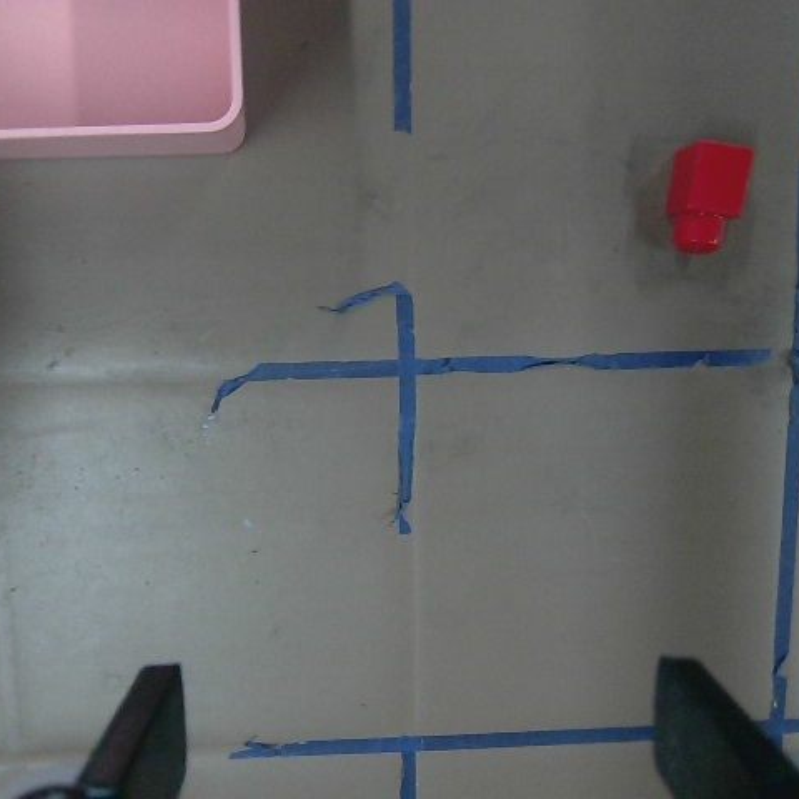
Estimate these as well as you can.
Q: How much distance separates the camera from the red block near (711, 170)? Roughly is fine.
A: 0.42 metres
Q: The red block near (711, 170), length end to end? Roughly is fine.
A: 0.06 metres
